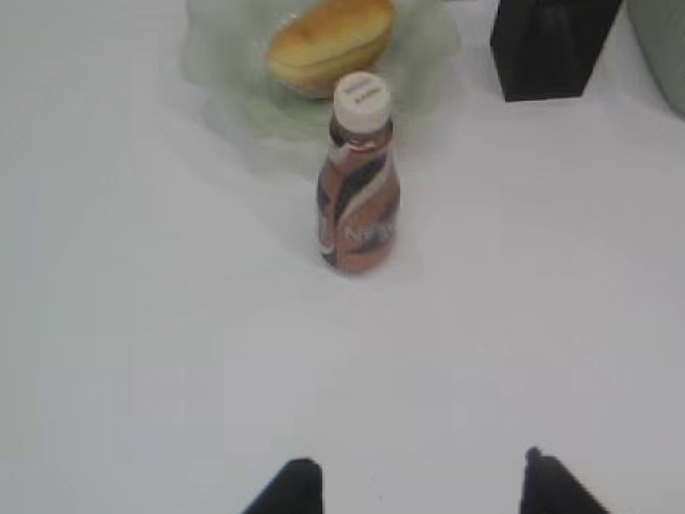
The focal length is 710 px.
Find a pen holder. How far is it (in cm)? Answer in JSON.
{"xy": [544, 51], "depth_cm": 57.1}
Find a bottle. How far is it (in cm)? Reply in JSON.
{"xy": [357, 195], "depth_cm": 45.0}
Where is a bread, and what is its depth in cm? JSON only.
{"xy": [330, 41], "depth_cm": 53.6}
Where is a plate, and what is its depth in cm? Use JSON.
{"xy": [235, 81], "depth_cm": 58.1}
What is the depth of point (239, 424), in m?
0.479
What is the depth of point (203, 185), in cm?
55.9
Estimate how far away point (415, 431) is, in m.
0.487
